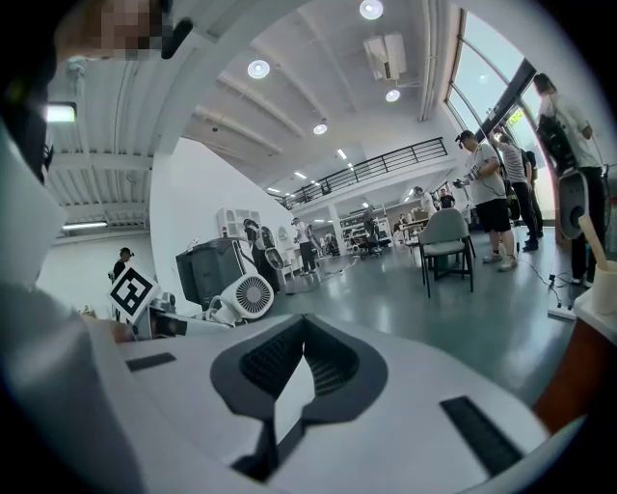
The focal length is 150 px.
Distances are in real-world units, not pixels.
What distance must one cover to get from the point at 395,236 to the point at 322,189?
3763 mm

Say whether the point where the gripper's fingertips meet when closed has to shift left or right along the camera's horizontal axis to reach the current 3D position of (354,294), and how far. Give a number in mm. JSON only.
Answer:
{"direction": "right", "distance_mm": 595}

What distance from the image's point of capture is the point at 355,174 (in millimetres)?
5438

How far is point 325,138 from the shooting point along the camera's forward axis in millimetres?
5828

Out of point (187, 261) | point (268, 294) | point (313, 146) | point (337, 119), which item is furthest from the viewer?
point (313, 146)

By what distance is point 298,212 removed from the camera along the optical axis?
22.090ft

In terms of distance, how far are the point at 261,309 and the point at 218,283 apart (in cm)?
142.4

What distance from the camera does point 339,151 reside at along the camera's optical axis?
6473 mm

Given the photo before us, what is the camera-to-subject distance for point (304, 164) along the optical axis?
262.01 inches

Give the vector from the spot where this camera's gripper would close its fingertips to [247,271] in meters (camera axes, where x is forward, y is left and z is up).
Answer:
(1.493, 0.708, -0.279)

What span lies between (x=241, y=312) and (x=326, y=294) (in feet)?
6.42

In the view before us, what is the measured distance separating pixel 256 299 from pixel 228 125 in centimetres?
690.3

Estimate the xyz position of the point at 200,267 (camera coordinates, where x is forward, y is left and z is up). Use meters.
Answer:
(1.306, 1.140, -0.259)

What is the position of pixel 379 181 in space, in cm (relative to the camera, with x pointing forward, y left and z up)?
(490.7, -265.3, 230.0)

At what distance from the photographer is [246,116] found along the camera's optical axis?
435.3cm

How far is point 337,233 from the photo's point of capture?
19.283 ft

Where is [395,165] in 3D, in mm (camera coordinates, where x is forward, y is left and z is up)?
(4578, -3255, 2904)

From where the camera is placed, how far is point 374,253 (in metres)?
4.11

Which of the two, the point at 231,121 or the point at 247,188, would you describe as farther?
the point at 231,121

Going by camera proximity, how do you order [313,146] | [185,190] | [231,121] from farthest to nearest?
[313,146] > [231,121] > [185,190]

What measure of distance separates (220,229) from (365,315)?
2.85 meters

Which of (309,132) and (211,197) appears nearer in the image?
(211,197)

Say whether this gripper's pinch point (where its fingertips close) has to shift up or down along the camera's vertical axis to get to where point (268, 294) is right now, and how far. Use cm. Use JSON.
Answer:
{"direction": "down", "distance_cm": 2.9}

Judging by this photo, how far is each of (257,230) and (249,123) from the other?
212.33 inches

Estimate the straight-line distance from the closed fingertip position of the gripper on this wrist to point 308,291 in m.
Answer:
2.31

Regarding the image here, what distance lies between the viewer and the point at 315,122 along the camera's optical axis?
5206 mm

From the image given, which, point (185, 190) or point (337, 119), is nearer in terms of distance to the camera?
point (185, 190)
